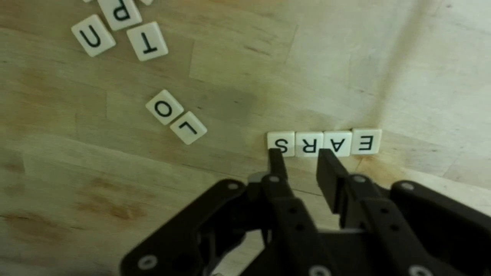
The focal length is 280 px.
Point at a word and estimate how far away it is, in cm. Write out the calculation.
Pixel: (357, 142)
Opposite edges: (267, 145), (380, 141)
Size in pixels = sqrt((380 - 267)^2 + (145 - 141)^2) = 113 px
Physical size: about 7.5 cm
Distance = focal length * physical size / size in pixels = 280 * 7.5 / 113 = 18.6 cm
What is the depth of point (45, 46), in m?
0.174
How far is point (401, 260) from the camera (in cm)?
7.2
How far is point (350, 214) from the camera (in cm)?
12.0
